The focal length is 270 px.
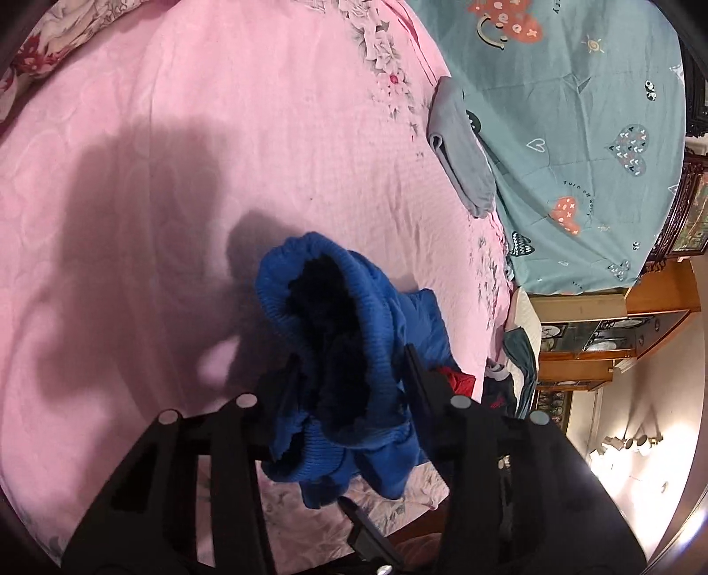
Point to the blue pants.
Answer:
(336, 354)

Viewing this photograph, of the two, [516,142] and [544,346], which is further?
[544,346]

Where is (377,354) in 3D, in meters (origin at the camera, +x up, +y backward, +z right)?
(-0.028, -0.102, 0.009)

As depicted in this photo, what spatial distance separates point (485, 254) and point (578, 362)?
201.9cm

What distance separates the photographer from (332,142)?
0.668ft

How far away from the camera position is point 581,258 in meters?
0.74

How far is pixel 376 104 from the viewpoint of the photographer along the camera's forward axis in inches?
9.95

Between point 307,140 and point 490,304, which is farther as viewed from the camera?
point 490,304

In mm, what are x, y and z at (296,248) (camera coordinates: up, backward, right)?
(14, -118, -25)

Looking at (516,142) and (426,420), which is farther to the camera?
(516,142)

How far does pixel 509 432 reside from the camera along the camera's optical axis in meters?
0.06

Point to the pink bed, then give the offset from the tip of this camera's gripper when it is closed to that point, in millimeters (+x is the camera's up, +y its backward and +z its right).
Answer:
[177, 155], offset (101, 21, -92)

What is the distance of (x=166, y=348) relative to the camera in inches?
4.22

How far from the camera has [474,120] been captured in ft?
1.58

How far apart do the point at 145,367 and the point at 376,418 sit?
0.354 feet

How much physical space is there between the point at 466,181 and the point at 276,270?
435mm

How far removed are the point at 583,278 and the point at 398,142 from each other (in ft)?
3.50

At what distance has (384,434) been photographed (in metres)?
0.10

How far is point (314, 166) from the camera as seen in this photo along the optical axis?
19.0 centimetres
